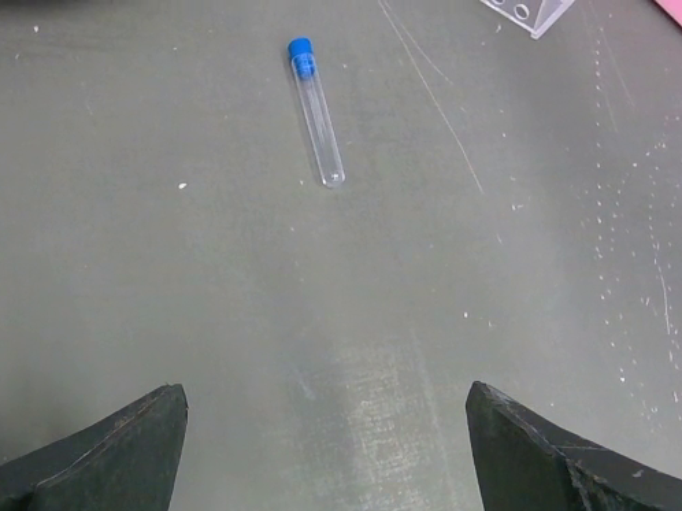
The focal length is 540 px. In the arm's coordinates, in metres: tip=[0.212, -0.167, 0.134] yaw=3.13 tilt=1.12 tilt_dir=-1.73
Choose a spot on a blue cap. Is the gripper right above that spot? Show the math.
Blue cap: at (300, 47)
Going straight down, the gripper lands at: (256, 422)
Offset right in the picture ≈ 0.017 m
Offset up in the picture ≈ 0.203 m
Picture right, in the arm's axes = (cos(yaw), sin(yaw)) = (cos(3.13), sin(3.13)) = (-1.000, 0.012)
Picture up, in the arm's axes = (-sin(yaw), cos(yaw)) = (-0.012, -1.000)
Move = offset right · picture right + offset up · picture up = 0.017 · (-1.000, 0.012) + 0.203 · (-0.012, -1.000) = (-0.019, -0.203) m
New position = tip + move = (0.212, -0.167) + (-0.019, -0.203) = (0.193, -0.370) m
Distance to move = √((-0.019)² + (-0.203)²) = 0.204 m
Lined up (within 0.02 m)? 0.204 ≥ 0.02, so no
